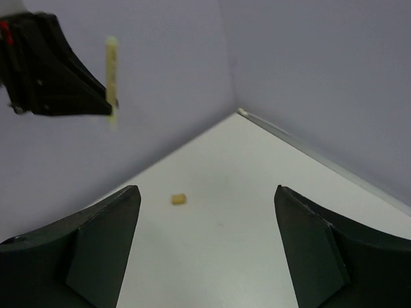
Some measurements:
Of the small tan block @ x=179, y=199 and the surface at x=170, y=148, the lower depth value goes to the small tan block @ x=179, y=199.
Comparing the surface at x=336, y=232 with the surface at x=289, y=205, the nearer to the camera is the surface at x=336, y=232.
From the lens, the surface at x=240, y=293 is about 47.7 centimeters away.
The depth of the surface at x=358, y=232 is 7.9 centimeters.
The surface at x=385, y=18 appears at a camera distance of 38.1 centimeters.
